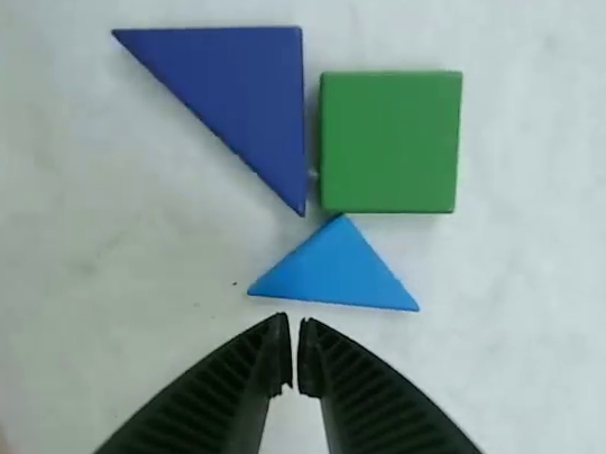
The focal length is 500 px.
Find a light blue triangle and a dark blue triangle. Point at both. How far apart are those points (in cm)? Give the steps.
Light blue triangle: pixel (333, 275), depth ≈ 13.8 cm
Dark blue triangle: pixel (233, 94), depth ≈ 13.1 cm
Offset in the image plane ≈ 5.4 cm
Depth offset = 13.8 - 13.1 = 0.7 cm
Straight-line distance = √(offset in the image plane² + depth offset²) = √(5.4² + 0.7²) = 5.4 cm
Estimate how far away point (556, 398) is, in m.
0.151
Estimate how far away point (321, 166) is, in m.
0.132
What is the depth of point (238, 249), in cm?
14.6
